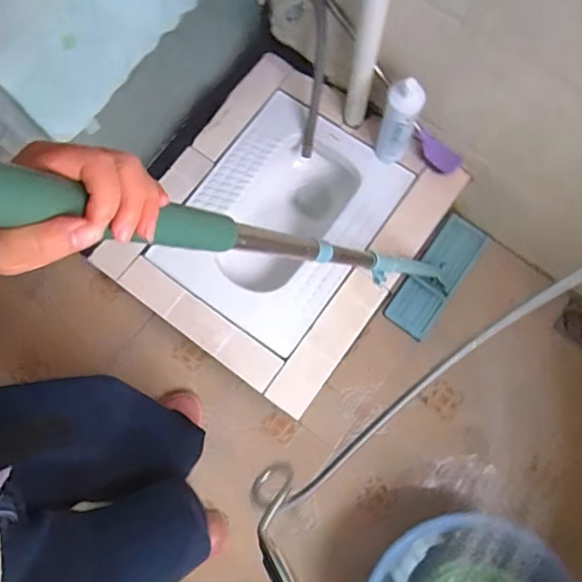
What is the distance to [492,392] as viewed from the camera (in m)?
1.297

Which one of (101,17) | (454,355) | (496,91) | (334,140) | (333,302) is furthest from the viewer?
(334,140)

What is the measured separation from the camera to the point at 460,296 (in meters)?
1.298

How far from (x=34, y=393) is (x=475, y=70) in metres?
0.930

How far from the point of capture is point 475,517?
1068mm

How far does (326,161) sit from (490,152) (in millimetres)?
409

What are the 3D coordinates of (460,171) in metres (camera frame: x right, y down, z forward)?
(0.403, -0.284, 1.181)

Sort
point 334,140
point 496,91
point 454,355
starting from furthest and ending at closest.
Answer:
1. point 334,140
2. point 496,91
3. point 454,355

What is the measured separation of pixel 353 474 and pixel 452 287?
0.546 metres

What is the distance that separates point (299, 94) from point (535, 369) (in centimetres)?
92.3

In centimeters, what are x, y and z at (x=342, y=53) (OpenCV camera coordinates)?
(11.7, -54.4, 114.0)

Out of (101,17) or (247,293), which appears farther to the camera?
(247,293)

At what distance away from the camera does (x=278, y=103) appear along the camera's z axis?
1243 millimetres

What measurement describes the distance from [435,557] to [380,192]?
0.834 m

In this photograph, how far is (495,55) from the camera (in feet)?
2.980

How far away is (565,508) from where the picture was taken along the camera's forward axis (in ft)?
3.923

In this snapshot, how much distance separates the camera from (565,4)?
31.43 inches

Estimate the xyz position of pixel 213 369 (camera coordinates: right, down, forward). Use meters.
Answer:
(-0.198, 0.200, 1.274)

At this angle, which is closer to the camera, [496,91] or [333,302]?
[496,91]

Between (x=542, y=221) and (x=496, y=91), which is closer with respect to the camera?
(x=496, y=91)

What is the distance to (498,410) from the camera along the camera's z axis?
1.289 m

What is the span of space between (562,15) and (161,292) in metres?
0.939

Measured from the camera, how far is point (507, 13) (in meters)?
0.824
